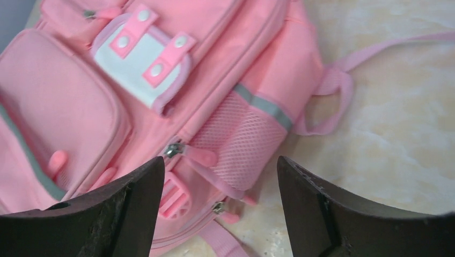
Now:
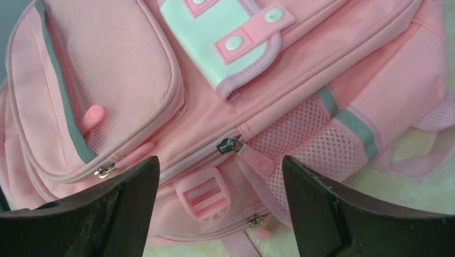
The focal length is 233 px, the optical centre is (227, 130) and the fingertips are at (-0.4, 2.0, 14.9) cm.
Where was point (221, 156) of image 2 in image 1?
[171, 161]
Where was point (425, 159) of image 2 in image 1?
[333, 117]
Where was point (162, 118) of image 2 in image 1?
[116, 144]
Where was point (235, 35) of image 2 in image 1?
[156, 63]
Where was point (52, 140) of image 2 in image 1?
[24, 193]
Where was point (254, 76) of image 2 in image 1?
[177, 90]
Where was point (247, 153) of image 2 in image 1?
[190, 152]
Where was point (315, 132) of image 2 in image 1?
[241, 120]
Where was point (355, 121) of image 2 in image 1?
[264, 103]
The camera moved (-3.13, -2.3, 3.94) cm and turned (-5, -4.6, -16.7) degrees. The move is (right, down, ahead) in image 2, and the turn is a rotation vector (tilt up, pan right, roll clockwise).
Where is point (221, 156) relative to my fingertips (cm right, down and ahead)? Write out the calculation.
Match in image 1: (171, 161)
Lens distortion: small
Corrected for the turn = (171, 161) rotated by (5, 4.6, 16.7) degrees = (187, 126)
Shift in x = 187 - 221 = -34 px
Pixels from centre = 187 - 227 = -40 px
Depth = (focal length * move right - pixels from centre * move ahead) / shift = (233 * (-3.13) - (-40) * 3.94) / (-34) = (-729.29 - (-157.6)) / (-34) = -571.69 / (-34) = 16.8 cm
Right of the camera = (x - centre x) * depth / focal length = (221 - 227) * 16.8 / 233 = -0.4 cm
Down from the camera = (y - centre y) * depth / focal length = (156 - 130) * 16.8 / 233 = 1.9 cm
From the fingertips = (right, down, depth) - fingertips = (-0.4, 1.9, 16.8) - (-0.4, 2.0, 14.9) = (0.0, -0.1, 1.9) cm
If I closed now, would that point be between the fingertips? maybe
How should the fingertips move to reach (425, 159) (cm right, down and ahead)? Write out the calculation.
Match in image 1: (333, 117)
Lens distortion: small
Corrected for the turn = (333, 117) rotated by (5, 4.6, 16.7) degrees = (359, 131)
Shift in x = 359 - 425 = -66 px
Pixels from centre = 359 - 227 = 132 px
Depth = (focal length * move right - pixels from centre * move ahead) / shift = (233 * (-3.13) - 132 * 3.94) / (-66) = (-729.29 - 520.08) / (-66) = -1249.37 / (-66) = 18.9 cm
Right of the camera: about 16.3 cm
Down from the camera: about 2.5 cm
From the fingertips = (right, down, depth) - fingertips = (16.3, 2.5, 18.9) - (-0.4, 2.0, 14.9) = (16.7, 0.5, 4.0) cm
If I closed now, would that point be between the fingertips? no
